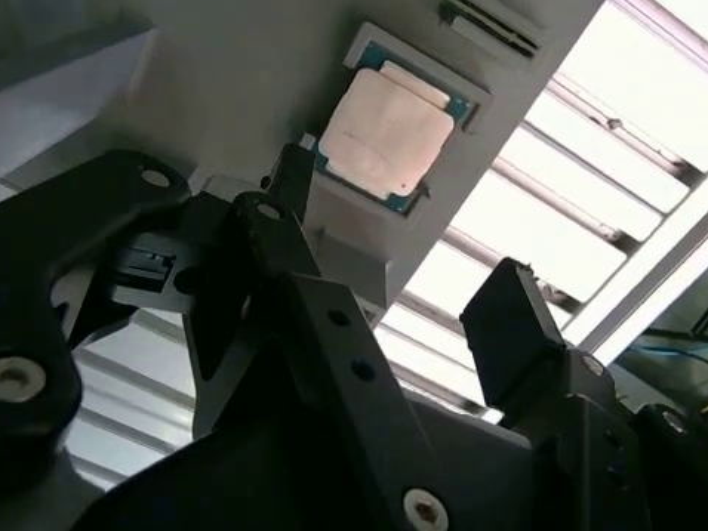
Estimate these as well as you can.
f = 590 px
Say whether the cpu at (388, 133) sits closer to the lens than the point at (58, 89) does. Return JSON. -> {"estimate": false}
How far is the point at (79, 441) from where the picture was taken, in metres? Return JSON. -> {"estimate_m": 0.341}
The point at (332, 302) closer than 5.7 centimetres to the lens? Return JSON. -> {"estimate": false}
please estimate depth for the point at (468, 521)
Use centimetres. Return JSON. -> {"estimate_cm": 6.4}
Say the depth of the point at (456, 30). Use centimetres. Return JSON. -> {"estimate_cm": 19.9}
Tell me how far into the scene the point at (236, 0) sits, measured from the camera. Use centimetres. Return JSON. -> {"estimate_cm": 21.8}
